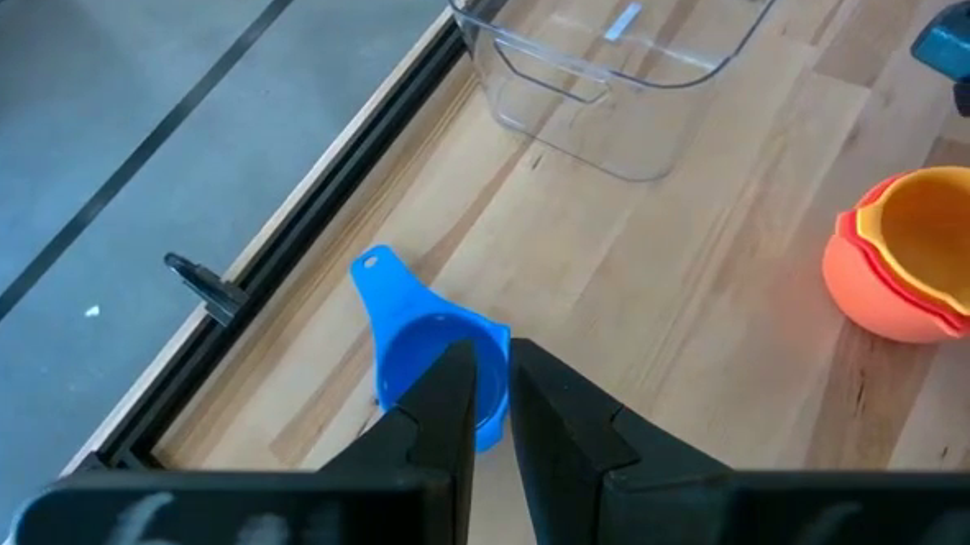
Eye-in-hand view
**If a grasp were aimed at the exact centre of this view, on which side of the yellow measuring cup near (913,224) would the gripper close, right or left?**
left

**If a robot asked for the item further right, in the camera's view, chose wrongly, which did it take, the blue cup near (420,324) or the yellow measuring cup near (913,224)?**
the blue cup

